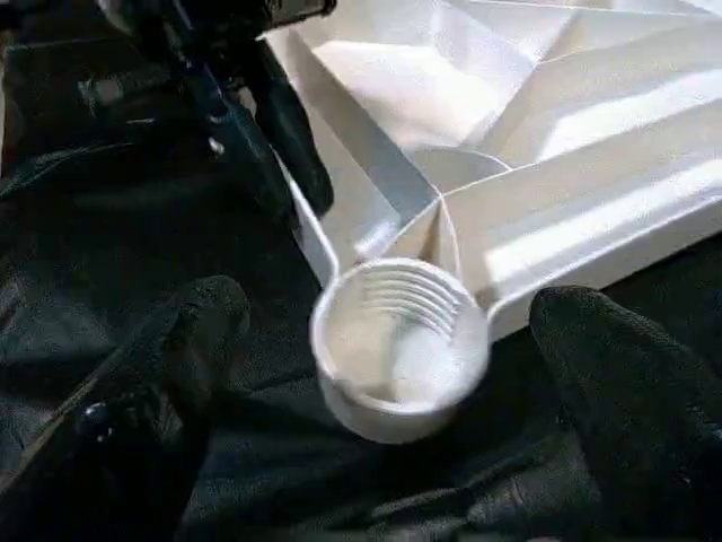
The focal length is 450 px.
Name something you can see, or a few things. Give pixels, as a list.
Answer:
- corner socket [396, 338]

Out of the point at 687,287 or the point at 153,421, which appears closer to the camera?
the point at 153,421

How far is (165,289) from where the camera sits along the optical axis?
18.6 cm

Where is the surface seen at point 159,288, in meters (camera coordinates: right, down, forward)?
(-0.083, 0.006, 0.186)

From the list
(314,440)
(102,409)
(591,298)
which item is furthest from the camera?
(314,440)

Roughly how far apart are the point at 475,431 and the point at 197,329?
110 mm

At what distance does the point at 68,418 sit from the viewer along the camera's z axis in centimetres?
6.1

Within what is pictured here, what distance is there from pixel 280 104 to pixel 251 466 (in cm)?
15.2

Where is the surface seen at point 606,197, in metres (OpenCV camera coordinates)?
(0.122, -0.038, 0.219)

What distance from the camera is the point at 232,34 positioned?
187 millimetres

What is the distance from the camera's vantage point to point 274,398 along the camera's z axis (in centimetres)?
16.0

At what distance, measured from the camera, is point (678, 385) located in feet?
0.203

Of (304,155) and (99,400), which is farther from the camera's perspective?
(304,155)

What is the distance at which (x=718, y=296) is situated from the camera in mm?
189

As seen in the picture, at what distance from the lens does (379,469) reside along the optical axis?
5.77 inches

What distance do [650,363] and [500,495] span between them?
94mm

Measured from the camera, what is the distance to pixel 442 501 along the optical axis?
0.140 meters

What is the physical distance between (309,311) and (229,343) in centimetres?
9.3
